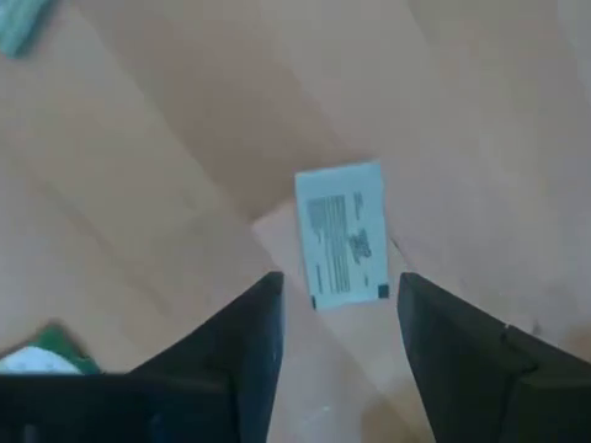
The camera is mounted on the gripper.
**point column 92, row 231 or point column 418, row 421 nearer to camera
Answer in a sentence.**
Point column 92, row 231 is closer to the camera.

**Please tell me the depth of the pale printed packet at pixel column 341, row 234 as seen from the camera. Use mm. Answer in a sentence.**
The pale printed packet at pixel column 341, row 234 sits about 185 mm away.

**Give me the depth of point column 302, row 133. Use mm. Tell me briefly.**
172 mm from the camera.

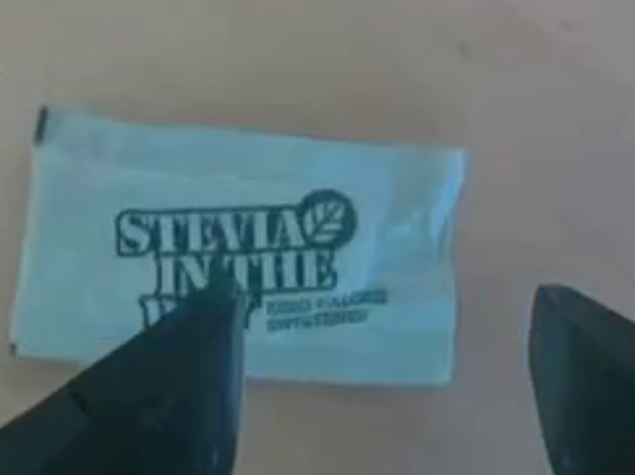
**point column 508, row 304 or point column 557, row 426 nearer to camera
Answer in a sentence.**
Point column 557, row 426 is closer to the camera.

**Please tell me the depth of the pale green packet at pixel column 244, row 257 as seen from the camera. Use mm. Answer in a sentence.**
The pale green packet at pixel column 244, row 257 sits about 121 mm away.

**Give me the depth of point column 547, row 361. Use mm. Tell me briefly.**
99 mm from the camera.

